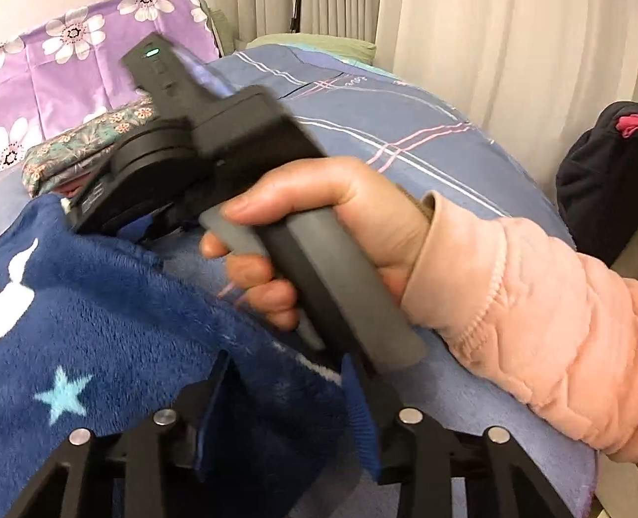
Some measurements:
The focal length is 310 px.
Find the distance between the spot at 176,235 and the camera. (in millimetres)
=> 198 mm
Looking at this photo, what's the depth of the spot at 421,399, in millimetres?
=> 150 mm
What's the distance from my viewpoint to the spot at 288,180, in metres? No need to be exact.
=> 0.11 m
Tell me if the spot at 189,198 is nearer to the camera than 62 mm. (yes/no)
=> no
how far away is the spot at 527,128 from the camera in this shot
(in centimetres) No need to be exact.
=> 72 cm
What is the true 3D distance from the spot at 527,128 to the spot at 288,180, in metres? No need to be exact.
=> 0.98 m
